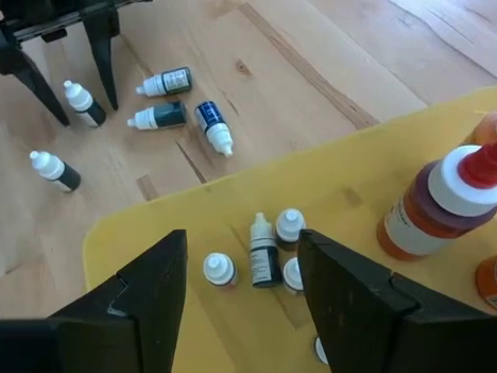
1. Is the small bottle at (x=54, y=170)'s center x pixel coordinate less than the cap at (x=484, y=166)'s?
yes
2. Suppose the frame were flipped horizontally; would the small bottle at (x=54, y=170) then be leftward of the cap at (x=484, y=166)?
no
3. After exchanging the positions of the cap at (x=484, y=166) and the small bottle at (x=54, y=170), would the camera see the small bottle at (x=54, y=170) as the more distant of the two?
no
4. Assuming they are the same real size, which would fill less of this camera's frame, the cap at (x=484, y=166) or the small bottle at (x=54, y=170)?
the small bottle
